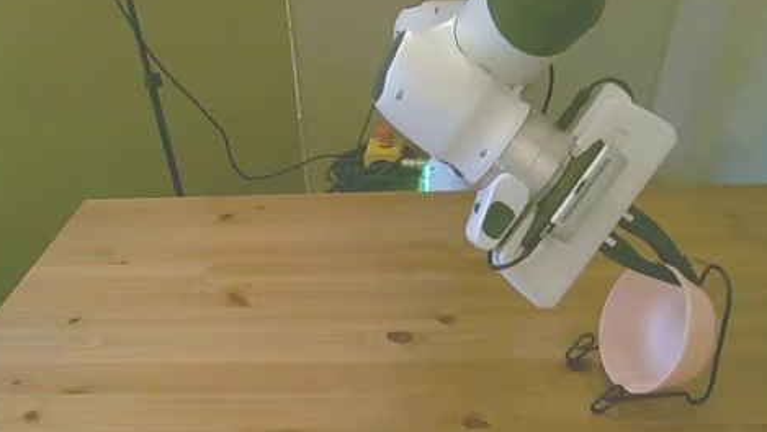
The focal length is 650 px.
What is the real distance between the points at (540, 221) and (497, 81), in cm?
13.2
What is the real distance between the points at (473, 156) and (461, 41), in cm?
11.0
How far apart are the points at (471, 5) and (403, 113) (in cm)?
11.3
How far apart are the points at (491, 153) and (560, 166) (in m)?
0.059
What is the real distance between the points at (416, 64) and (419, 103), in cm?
3.3
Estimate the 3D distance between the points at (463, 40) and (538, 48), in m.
0.077
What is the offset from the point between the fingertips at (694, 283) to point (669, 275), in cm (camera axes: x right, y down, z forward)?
-2.8, -0.8, -1.1
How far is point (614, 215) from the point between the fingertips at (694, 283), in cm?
10.6
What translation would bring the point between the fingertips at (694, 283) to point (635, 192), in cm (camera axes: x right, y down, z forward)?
-6.4, -8.3, -2.5
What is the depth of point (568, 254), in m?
0.580
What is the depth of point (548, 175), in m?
0.548
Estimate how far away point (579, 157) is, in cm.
57.1
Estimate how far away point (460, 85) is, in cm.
54.5
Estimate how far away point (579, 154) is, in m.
0.571
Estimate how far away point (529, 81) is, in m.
0.586
